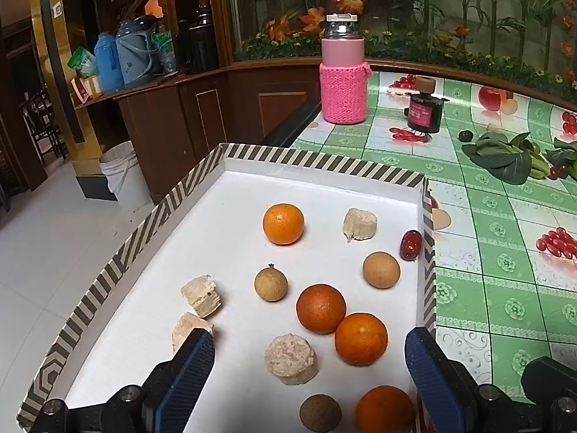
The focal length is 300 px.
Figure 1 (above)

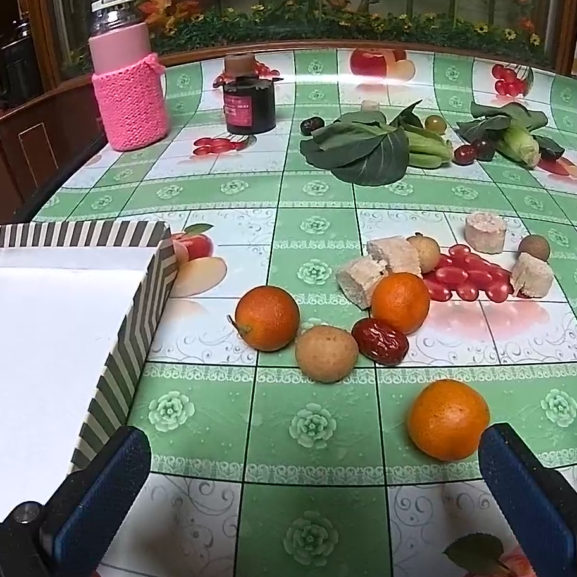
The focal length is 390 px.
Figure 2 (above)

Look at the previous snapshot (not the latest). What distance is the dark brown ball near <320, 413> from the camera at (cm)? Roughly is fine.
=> 14 cm.
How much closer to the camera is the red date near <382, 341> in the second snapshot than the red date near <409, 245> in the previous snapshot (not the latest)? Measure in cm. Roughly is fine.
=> 5 cm.
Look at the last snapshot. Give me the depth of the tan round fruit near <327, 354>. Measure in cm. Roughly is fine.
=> 17 cm.
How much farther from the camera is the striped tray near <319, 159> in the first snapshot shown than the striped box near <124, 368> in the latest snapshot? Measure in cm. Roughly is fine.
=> 13 cm.
